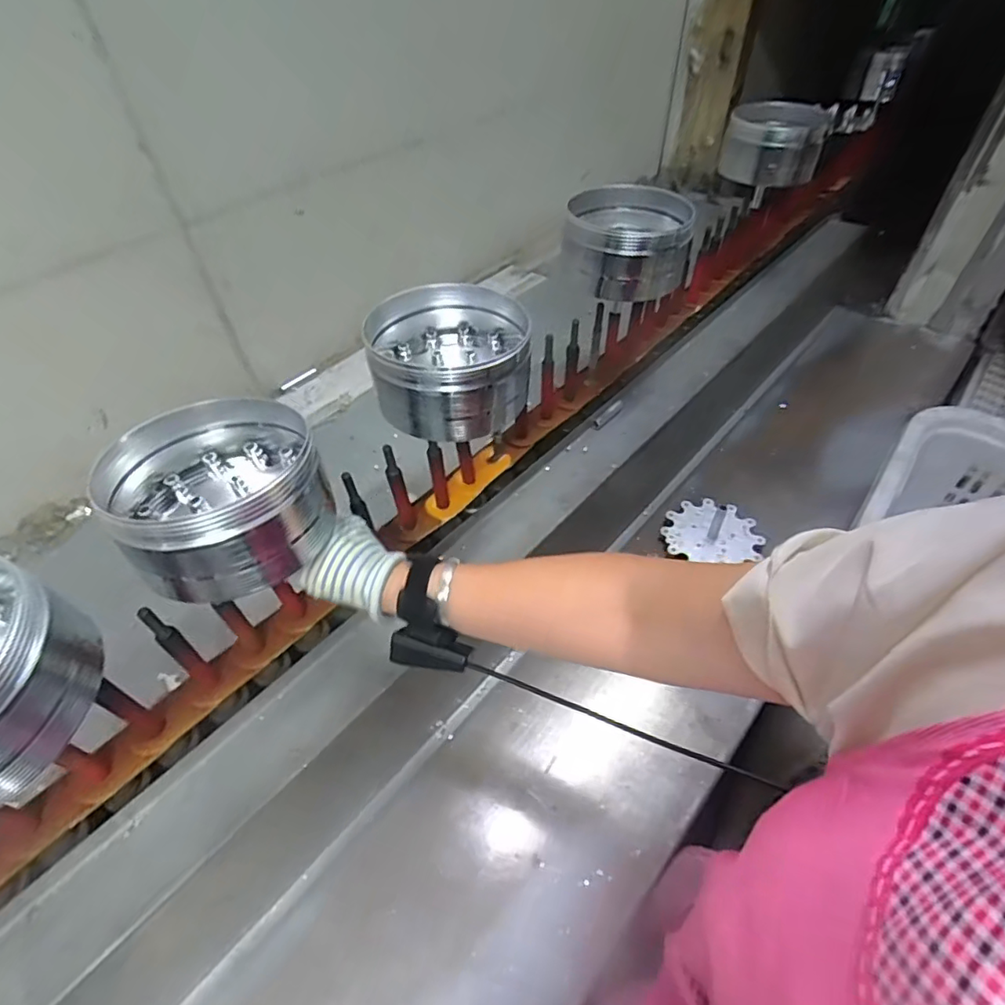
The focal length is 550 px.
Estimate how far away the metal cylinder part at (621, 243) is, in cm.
73.8
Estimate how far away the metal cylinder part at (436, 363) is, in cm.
57.8
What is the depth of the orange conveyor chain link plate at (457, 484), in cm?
70.8
